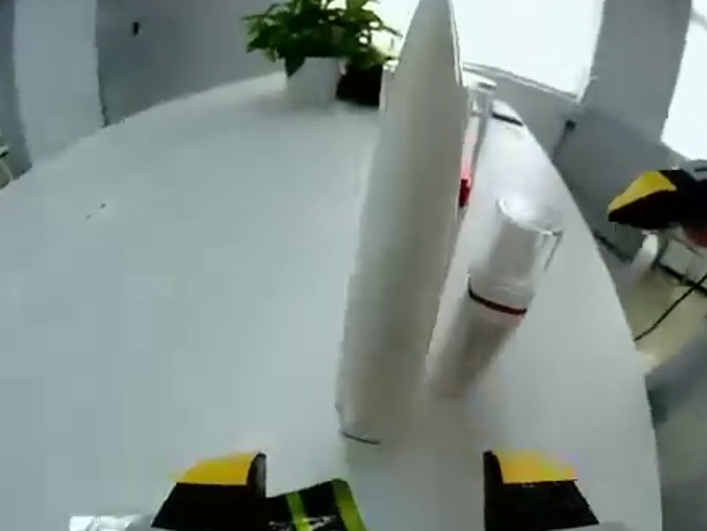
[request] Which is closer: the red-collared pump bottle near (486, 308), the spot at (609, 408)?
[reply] Of the spot at (609, 408) and the red-collared pump bottle near (486, 308), the one nearer the lens is the red-collared pump bottle near (486, 308).
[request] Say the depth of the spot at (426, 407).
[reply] The z-distance from the camera to the spot at (426, 407) is 7.3 inches.
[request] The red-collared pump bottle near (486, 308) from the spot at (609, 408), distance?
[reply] The estimated distance from the spot at (609, 408) to the red-collared pump bottle near (486, 308) is 6.3 inches.
